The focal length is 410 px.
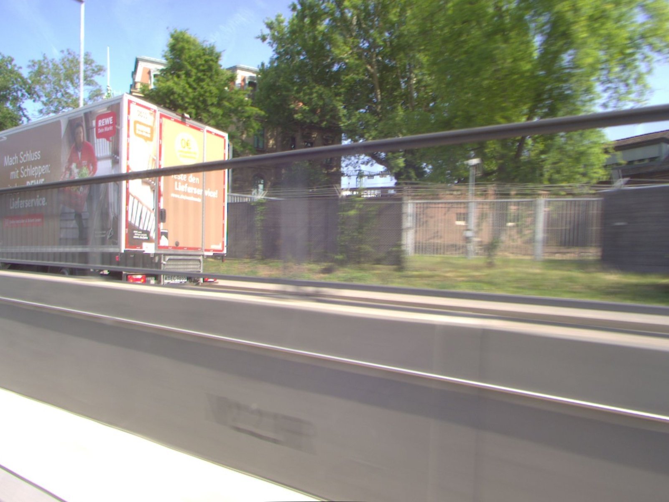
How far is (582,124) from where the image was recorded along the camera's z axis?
2.01 m

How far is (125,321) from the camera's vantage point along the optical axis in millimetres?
3420

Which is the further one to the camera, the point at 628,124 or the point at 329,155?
the point at 329,155

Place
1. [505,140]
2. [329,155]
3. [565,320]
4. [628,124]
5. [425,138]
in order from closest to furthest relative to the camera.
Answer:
[628,124]
[505,140]
[425,138]
[329,155]
[565,320]

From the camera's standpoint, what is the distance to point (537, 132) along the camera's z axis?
2108mm

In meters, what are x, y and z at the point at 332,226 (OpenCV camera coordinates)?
(-0.06, -0.71, 12.24)

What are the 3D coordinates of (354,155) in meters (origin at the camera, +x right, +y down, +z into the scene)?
(0.12, -0.58, 2.62)

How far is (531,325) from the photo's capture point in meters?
6.19

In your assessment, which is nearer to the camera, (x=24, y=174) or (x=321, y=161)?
(x=321, y=161)

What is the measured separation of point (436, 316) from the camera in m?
6.70

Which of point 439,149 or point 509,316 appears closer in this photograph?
point 439,149

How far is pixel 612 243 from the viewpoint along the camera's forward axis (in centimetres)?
1083

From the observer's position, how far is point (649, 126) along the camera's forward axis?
1.92 metres

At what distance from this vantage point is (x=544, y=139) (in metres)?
2.14

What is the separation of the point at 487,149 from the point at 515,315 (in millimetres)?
5331

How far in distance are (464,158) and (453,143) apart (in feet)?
0.34

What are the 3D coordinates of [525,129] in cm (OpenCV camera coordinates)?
(96, -58, 212)

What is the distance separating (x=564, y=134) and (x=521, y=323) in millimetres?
4887

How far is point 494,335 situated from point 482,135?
3720 millimetres

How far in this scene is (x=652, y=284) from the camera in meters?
8.42

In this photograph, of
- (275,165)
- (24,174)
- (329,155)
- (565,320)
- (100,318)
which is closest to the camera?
(329,155)

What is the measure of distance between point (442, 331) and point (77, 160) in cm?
607

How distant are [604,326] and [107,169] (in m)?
7.80
